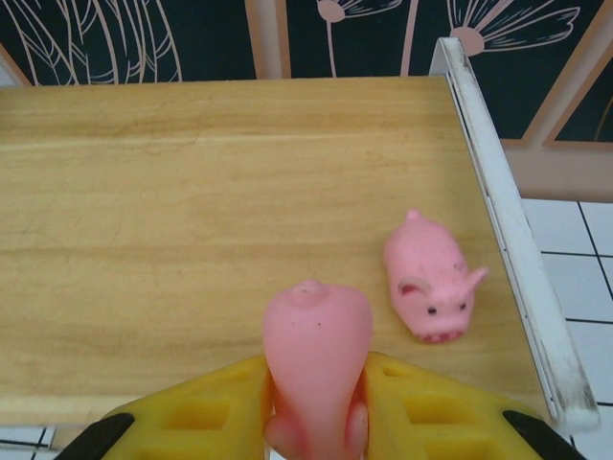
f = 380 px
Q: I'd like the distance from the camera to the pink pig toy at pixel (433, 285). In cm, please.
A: around 13.6 cm
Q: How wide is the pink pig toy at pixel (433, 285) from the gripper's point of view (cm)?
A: around 4.3 cm
